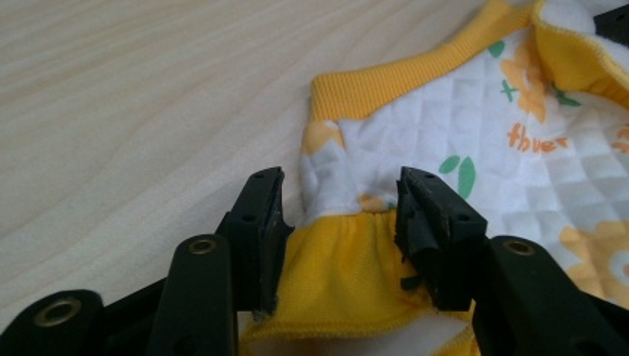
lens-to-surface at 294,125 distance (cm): 13.1
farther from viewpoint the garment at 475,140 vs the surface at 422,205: garment at 475,140
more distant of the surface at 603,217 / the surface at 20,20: surface at 20,20
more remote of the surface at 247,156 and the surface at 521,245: surface at 247,156
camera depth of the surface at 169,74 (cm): 13.2
